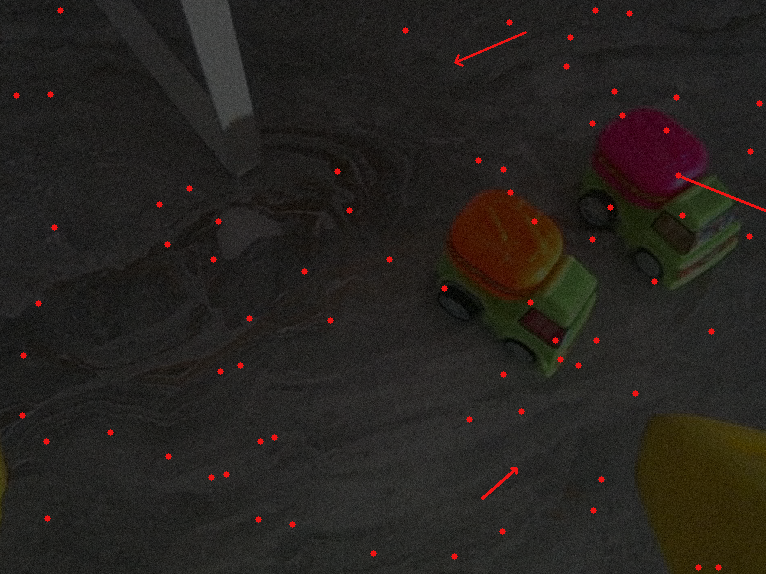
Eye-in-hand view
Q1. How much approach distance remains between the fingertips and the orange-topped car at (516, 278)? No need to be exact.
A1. ~8 cm.

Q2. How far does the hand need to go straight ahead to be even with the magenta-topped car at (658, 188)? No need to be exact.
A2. ~11 cm.

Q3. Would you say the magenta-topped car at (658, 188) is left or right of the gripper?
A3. Right.

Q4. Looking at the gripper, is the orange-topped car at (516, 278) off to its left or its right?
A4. Right.

